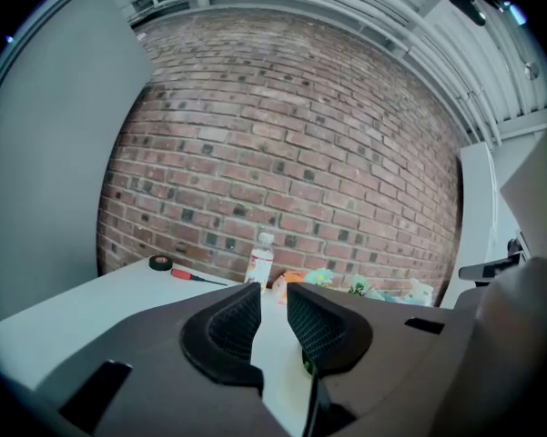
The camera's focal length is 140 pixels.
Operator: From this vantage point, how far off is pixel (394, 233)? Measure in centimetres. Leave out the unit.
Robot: 50.4
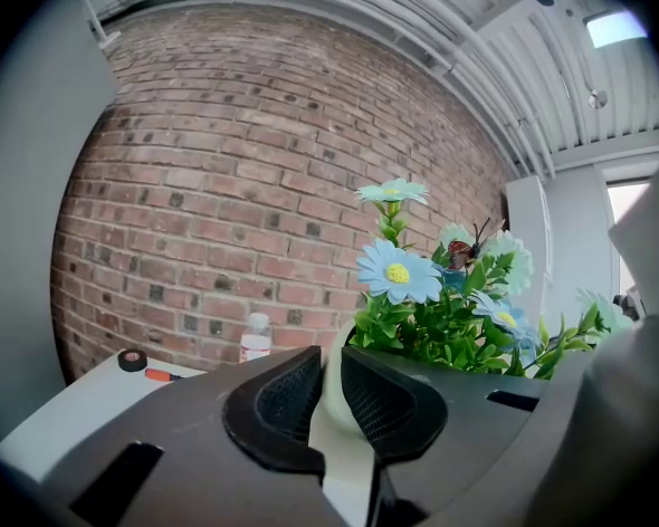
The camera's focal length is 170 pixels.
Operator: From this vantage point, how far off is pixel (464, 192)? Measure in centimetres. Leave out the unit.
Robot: 69.3
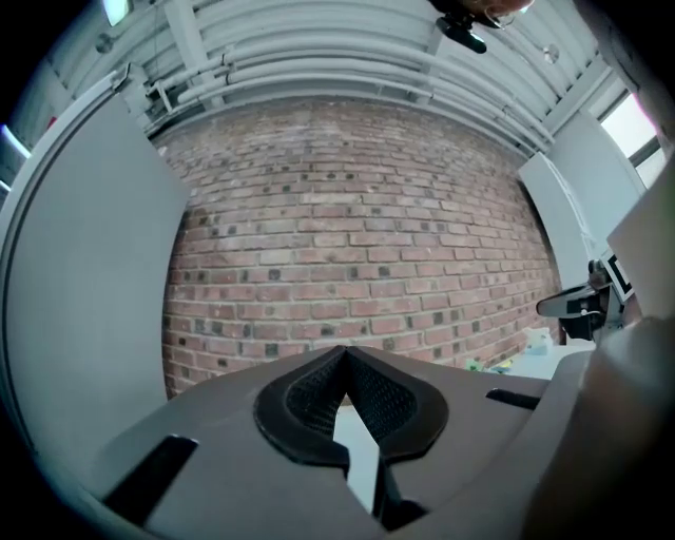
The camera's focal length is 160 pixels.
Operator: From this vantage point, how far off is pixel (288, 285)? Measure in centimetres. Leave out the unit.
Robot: 49.2
